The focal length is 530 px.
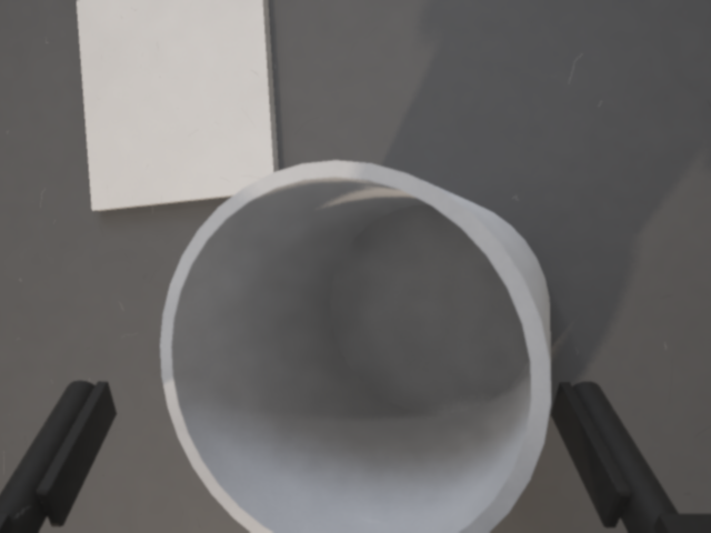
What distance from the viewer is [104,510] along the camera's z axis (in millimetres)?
248

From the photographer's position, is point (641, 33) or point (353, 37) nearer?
point (641, 33)

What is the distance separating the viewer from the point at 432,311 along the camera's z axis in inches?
7.33

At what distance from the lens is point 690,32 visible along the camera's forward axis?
16.1cm

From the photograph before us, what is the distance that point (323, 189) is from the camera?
0.12 m

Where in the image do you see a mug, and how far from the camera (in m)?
[358, 355], 0.196 m

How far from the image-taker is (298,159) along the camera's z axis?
205 mm

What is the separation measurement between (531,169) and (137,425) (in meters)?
0.20

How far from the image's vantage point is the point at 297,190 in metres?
0.11

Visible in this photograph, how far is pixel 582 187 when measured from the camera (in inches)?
6.78

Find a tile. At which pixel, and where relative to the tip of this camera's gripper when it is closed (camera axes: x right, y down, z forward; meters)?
(176, 99), offset (-0.069, -0.098, 0.098)

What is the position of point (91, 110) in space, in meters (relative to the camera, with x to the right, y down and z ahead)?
(-0.117, -0.069, 0.232)

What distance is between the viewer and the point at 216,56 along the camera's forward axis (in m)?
0.21

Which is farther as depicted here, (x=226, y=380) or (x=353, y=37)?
(x=353, y=37)

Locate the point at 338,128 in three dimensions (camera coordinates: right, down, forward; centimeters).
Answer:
(-0.7, -5.2, 19.9)

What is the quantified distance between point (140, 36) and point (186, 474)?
0.620 feet

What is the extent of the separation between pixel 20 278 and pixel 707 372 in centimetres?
28.8

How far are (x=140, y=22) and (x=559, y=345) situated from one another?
0.21 metres
